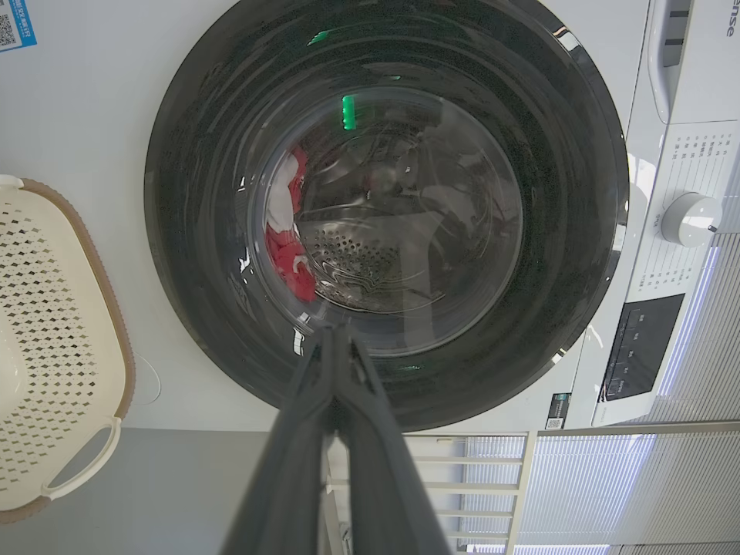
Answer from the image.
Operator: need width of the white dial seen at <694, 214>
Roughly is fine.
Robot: 5 cm
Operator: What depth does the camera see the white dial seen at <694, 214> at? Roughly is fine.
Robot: 35 cm
